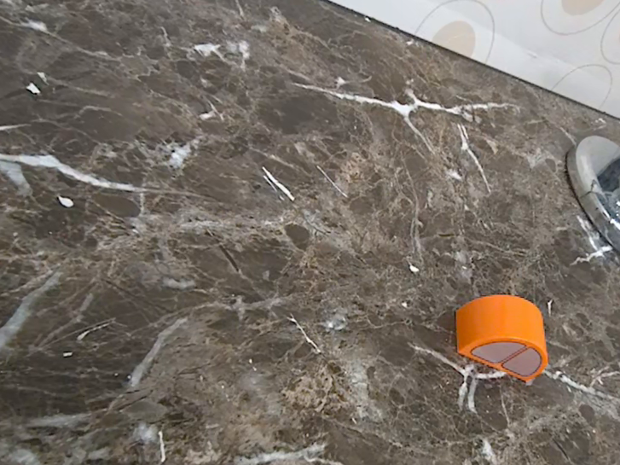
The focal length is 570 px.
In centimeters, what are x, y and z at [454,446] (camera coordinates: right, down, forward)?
(8.6, 11.9, 32.0)

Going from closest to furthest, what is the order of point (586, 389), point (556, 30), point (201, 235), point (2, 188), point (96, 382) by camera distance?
1. point (96, 382)
2. point (2, 188)
3. point (201, 235)
4. point (586, 389)
5. point (556, 30)

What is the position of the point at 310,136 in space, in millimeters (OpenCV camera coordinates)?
(4, -60, 404)

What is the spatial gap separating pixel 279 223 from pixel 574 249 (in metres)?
0.298

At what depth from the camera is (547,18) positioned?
61.5cm

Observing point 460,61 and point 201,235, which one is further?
point 460,61

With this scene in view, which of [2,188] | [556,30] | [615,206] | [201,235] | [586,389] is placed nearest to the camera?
[2,188]

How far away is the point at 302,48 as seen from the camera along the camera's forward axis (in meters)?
0.452

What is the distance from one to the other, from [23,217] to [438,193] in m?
0.277

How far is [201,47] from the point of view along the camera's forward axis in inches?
15.70

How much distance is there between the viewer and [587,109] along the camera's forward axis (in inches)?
26.44

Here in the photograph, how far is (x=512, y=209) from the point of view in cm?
48.1

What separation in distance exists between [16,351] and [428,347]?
21.8 centimetres

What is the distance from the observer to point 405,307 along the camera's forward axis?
1.183 ft

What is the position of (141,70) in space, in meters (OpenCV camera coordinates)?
(-0.093, -0.086, 0.364)

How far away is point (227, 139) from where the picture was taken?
1.204 ft

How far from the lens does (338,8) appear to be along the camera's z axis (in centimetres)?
50.9

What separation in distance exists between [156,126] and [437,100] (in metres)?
0.265

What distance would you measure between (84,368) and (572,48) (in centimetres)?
62.2

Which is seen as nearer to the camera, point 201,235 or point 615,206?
point 201,235

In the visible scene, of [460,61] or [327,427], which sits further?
[460,61]

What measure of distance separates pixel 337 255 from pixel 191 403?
129 mm

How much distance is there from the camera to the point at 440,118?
498mm
